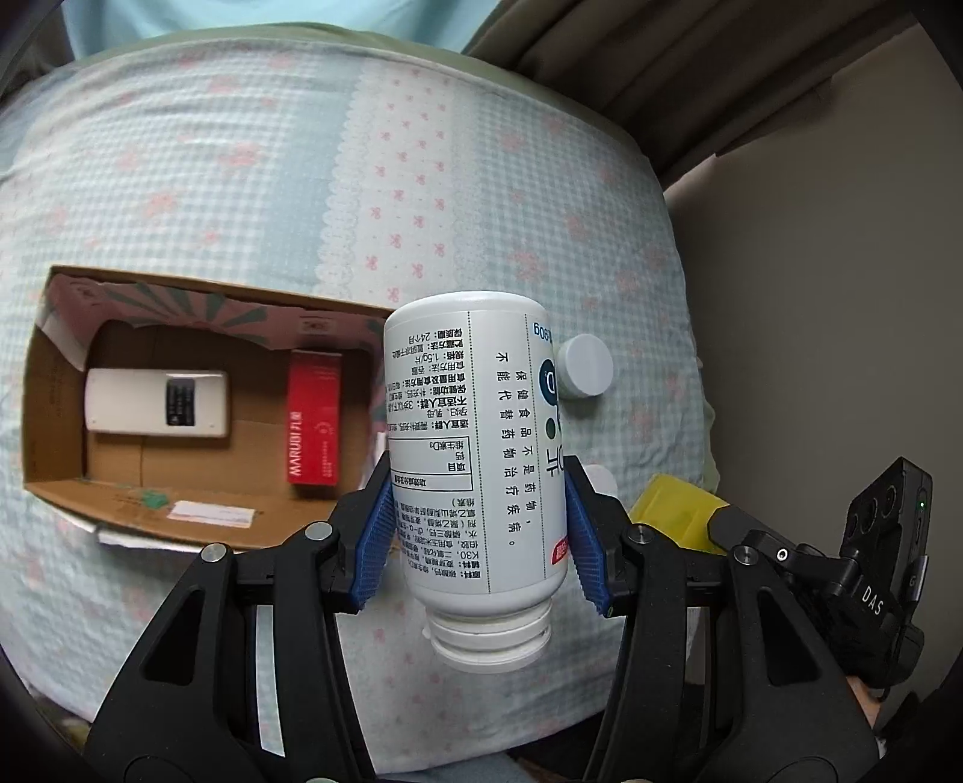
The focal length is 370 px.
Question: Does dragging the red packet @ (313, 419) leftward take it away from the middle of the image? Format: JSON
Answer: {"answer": "yes"}

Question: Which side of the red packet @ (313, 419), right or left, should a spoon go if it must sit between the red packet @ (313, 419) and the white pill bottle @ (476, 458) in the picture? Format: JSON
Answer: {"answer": "right"}

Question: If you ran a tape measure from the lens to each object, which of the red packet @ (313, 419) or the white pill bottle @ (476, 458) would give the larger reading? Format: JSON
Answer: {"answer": "the red packet"}

